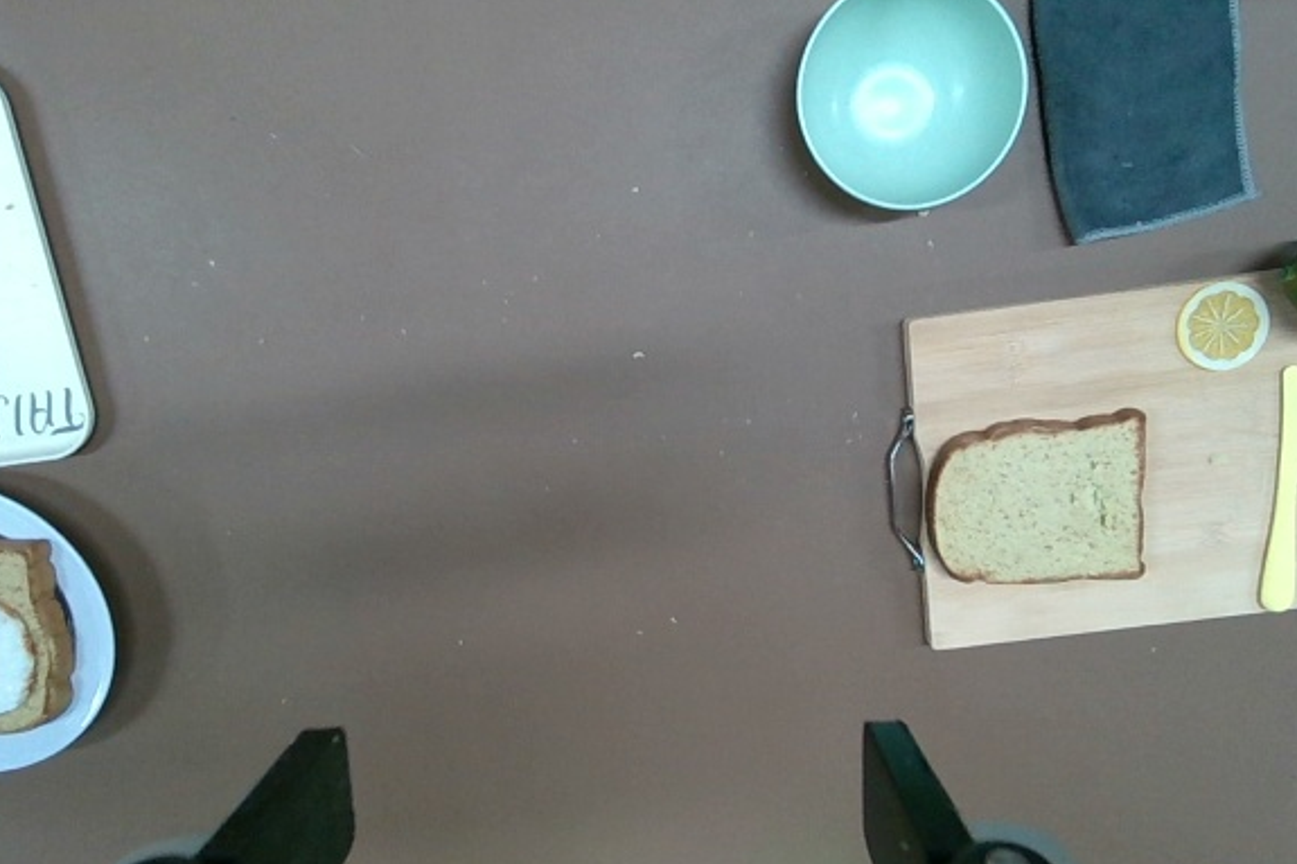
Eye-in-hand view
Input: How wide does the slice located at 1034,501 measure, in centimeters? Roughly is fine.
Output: Roughly 15cm.
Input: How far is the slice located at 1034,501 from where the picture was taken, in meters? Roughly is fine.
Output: The depth is 0.59m.
